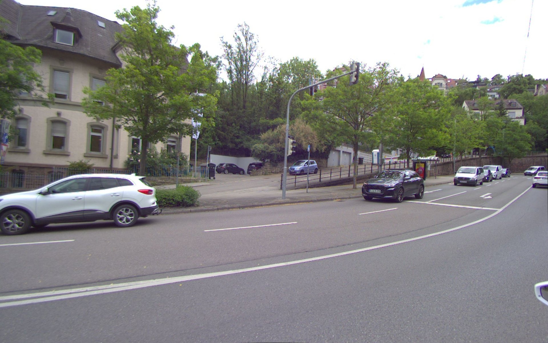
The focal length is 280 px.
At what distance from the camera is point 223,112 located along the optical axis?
4086cm

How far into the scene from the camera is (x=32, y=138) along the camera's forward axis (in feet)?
65.7

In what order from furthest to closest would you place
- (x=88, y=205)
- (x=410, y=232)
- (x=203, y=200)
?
(x=203, y=200) → (x=88, y=205) → (x=410, y=232)

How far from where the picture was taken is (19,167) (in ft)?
65.6

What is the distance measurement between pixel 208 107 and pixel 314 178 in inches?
457

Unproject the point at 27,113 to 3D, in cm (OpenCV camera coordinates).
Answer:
(-1769, -409, 1997)

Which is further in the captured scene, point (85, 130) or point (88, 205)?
point (85, 130)

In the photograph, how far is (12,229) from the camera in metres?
8.17

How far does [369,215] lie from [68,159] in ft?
70.4

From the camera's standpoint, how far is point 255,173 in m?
29.5

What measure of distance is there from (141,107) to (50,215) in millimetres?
5954

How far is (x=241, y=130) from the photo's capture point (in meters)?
44.9

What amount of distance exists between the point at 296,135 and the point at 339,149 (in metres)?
10.7

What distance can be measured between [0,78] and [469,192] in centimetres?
2771

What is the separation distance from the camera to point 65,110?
20.6 meters

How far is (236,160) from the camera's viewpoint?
42.3 meters

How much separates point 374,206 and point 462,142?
39947mm

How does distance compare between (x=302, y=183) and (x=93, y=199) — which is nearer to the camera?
(x=93, y=199)

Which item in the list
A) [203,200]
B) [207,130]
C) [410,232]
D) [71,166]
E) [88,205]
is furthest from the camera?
[207,130]

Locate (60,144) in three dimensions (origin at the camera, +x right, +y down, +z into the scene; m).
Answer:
(-19.13, -2.50, 24.93)

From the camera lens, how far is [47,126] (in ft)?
66.5

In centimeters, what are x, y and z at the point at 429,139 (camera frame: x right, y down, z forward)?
(1493, -314, 2736)

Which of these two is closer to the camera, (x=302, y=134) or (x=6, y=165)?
(x=6, y=165)
